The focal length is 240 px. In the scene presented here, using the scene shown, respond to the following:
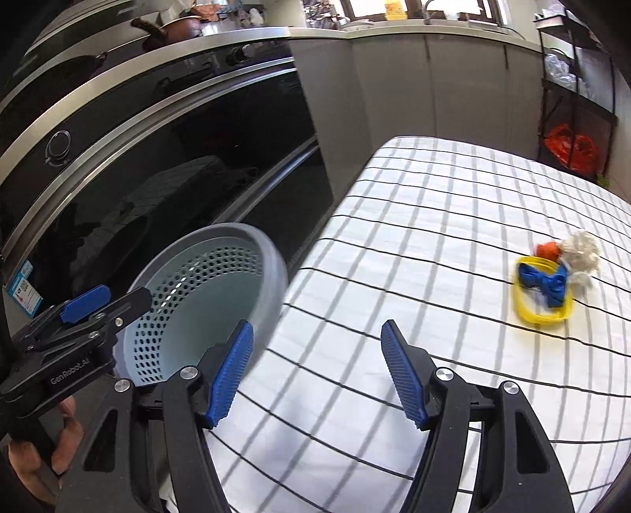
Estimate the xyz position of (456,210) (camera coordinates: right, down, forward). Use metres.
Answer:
(0.180, -0.076, 0.268)

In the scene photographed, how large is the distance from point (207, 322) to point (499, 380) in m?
0.45

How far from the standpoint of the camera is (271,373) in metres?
0.19

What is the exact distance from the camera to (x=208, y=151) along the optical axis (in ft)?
1.44

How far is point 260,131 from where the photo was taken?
54.4 cm

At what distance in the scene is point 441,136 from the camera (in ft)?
3.04

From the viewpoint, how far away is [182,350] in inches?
14.53

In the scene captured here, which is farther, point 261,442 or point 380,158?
point 380,158

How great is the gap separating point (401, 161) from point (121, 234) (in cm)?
51.7

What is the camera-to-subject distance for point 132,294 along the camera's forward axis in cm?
12.8

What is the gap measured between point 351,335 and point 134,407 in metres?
0.17

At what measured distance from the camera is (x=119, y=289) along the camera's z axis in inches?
13.42

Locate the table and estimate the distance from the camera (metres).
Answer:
(434, 245), 0.242 metres

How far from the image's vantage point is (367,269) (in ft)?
0.79

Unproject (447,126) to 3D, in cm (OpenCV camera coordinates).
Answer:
(61.5, -67.2, 87.1)

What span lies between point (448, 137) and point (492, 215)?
3.159 feet

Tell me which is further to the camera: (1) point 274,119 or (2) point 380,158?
(1) point 274,119

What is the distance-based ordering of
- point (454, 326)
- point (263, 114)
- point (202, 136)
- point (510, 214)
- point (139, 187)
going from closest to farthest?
point (454, 326) → point (510, 214) → point (139, 187) → point (202, 136) → point (263, 114)
